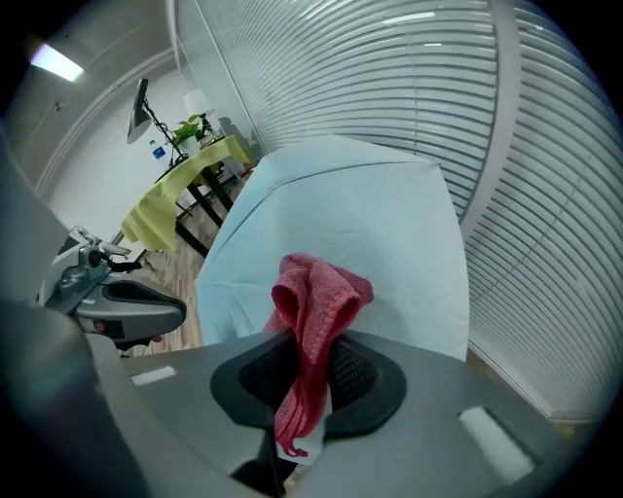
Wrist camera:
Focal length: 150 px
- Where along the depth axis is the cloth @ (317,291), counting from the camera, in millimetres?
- The camera is 86 mm from the cloth @ (317,291).
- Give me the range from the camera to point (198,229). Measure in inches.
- About 74.5 in from the camera.
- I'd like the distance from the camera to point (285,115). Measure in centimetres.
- Around 52.8 cm.
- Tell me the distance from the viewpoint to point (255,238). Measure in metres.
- About 0.200 m.
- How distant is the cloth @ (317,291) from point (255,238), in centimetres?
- approx 14.7 cm
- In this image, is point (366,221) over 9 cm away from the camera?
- yes
